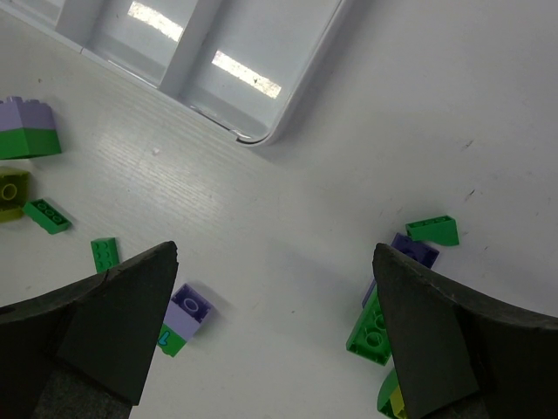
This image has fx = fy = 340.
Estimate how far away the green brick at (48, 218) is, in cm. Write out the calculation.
True size ≈ 3.5 cm
Endpoints: (29, 201), (63, 231)
Size in pixels = sqrt((63 - 29)^2 + (231 - 201)^2) = 45 px
Distance = focal length * true size / size in pixels = 340 * 3.5 / 45 = 26.4 cm
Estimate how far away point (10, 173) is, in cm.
26.9
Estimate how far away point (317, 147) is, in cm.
25.6
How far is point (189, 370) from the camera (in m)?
0.302
